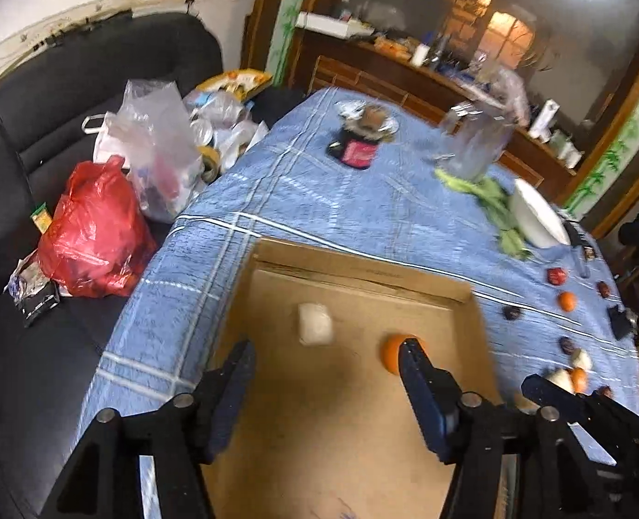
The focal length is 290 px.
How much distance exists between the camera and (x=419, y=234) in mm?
308

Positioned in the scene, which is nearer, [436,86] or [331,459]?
[331,459]

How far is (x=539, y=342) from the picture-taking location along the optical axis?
0.27 metres

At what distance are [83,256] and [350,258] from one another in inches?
19.11

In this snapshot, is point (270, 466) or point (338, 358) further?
point (338, 358)

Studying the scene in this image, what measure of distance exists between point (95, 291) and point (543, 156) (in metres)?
1.34

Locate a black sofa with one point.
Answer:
(28, 165)

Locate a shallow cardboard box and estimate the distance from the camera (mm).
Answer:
[329, 419], 174 mm

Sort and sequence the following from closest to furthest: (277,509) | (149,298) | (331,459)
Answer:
(277,509), (331,459), (149,298)

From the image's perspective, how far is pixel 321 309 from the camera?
0.20 meters

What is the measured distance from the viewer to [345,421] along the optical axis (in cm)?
17.6

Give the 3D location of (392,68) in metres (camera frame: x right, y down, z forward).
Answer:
(0.246, -0.669, 0.806)

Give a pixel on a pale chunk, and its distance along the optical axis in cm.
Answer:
(315, 323), 19.2 cm

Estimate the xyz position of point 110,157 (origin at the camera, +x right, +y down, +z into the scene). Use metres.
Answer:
(-0.420, -0.207, 0.431)

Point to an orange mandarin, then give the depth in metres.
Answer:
(389, 352), 0.204 metres

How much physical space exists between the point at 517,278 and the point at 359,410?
0.30 m

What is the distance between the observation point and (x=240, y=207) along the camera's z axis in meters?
0.26

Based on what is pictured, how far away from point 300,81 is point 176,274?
113.6cm

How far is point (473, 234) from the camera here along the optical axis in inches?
13.87

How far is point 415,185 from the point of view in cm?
38.6

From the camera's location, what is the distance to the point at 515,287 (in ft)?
1.03
